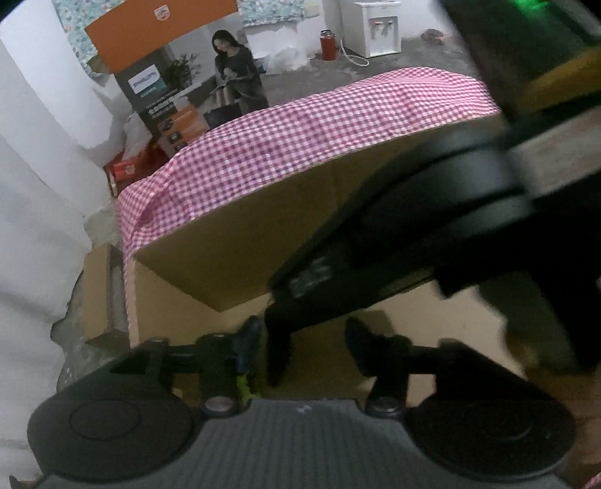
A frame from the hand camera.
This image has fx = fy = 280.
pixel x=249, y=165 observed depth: 32 centimeters
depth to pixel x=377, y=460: 4 centimeters
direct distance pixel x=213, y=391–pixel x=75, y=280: 124 centimeters
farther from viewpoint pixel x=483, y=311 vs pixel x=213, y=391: pixel x=483, y=311
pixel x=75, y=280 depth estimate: 87 centimeters
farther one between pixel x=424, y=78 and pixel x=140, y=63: pixel x=140, y=63
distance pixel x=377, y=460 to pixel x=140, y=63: 98 centimeters
